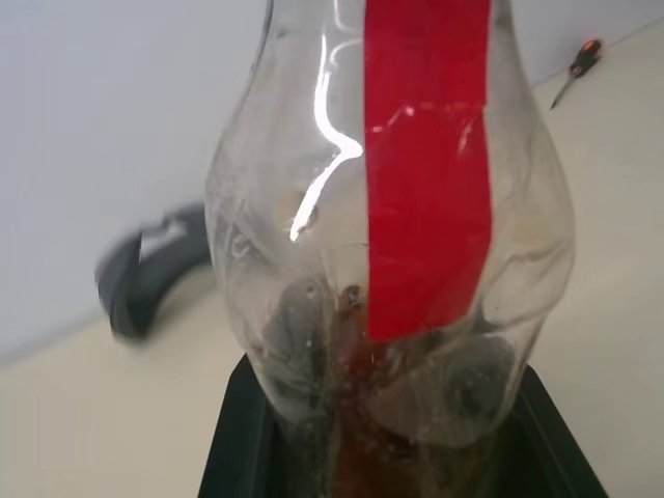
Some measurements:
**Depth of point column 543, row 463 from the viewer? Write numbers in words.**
Fifty-nine millimetres.

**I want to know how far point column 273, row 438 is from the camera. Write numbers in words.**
Fifty-nine millimetres.

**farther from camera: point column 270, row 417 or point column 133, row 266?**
Point column 133, row 266.

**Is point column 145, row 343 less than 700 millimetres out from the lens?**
Yes.

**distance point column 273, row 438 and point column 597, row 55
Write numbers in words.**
Six hundred fifty-seven millimetres.

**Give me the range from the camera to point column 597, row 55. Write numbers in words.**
Five hundred twenty-seven millimetres.

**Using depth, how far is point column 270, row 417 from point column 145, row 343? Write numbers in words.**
Three hundred forty-one millimetres.

